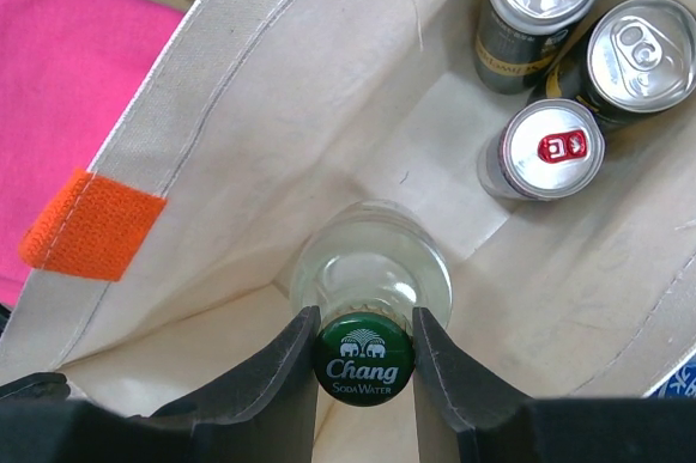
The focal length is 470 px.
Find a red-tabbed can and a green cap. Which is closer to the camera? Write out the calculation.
Red-tabbed can: pixel (548, 151), depth ≈ 24.4 cm
Green cap: pixel (364, 353), depth ≈ 10.3 cm
Depths: 10.3 < 24.4
Closer: green cap
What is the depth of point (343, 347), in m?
0.106
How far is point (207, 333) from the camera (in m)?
0.284
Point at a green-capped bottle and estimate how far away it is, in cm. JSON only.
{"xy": [370, 267], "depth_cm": 16.2}
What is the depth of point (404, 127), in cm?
37.9
